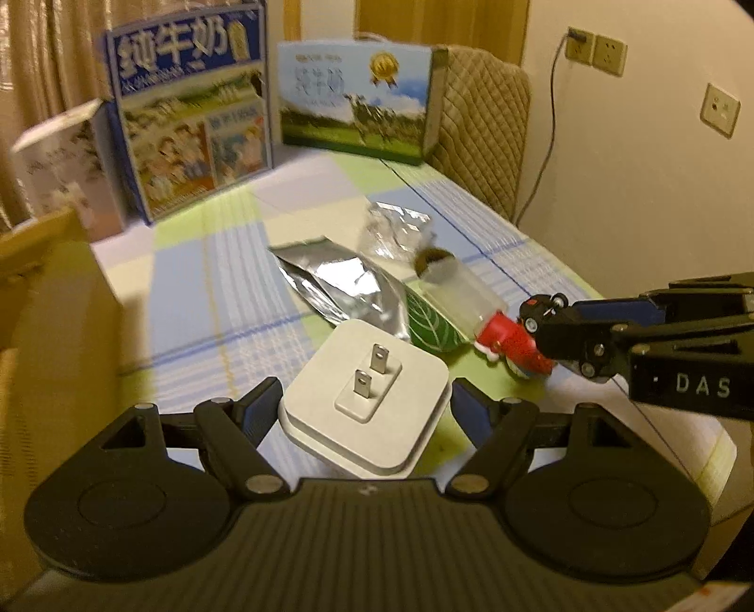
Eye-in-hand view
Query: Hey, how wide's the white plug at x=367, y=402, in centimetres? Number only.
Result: 5.7
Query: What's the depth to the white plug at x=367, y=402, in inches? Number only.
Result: 5.0
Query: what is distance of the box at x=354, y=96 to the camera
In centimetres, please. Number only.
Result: 50.9
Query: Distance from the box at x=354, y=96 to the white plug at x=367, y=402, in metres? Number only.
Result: 0.532
